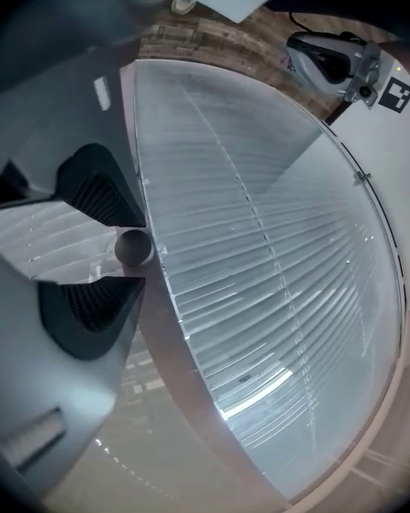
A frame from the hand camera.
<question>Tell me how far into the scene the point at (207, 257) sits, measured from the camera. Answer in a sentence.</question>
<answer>The estimated depth of the point at (207, 257) from the camera is 6.3 inches.</answer>
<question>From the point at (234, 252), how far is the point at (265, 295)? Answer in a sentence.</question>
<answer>The distance from the point at (234, 252) to the point at (265, 295) is 2.8 inches.</answer>
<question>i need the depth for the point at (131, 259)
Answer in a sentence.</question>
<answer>As far as I can tell, the point at (131, 259) is 3.9 inches from the camera.</answer>
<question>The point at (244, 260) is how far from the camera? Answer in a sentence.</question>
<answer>The camera is separated from the point at (244, 260) by 6.7 inches.</answer>
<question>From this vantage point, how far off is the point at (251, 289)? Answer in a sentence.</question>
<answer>From the lens, the point at (251, 289) is about 6.5 inches away.</answer>
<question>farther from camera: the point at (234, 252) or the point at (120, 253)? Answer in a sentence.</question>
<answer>As for the point at (234, 252) and the point at (120, 253), the farther away is the point at (234, 252).</answer>
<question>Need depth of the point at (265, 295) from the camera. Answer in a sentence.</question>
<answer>Along the camera's viewing axis, the point at (265, 295) is 6.8 inches out.</answer>
